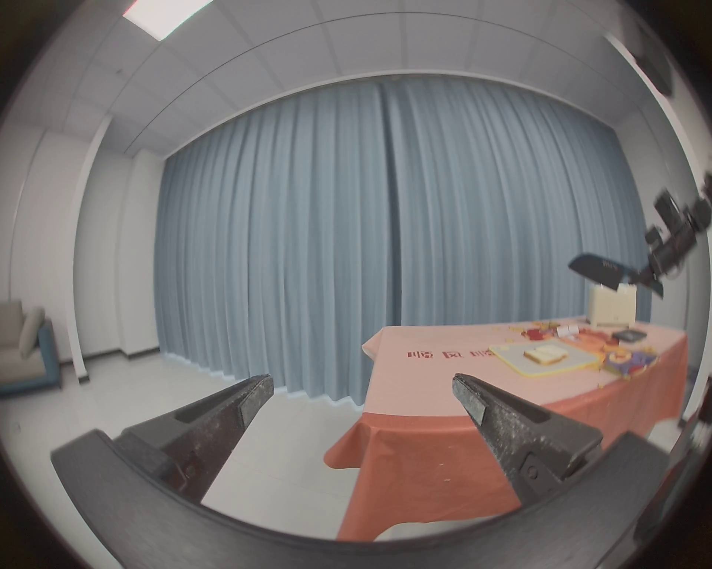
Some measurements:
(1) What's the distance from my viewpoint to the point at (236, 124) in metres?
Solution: 1.42
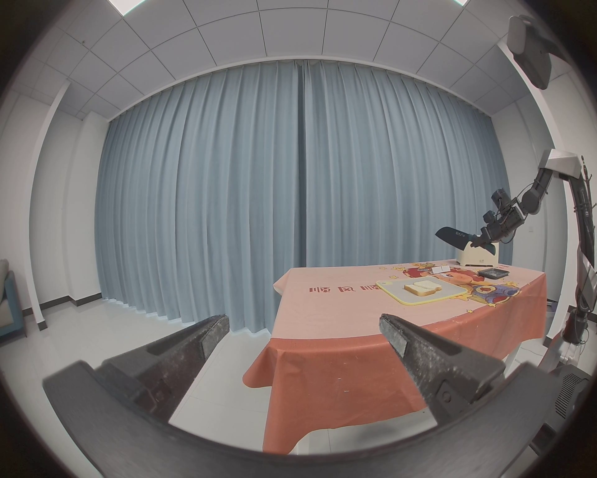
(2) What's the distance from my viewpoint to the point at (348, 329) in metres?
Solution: 0.27
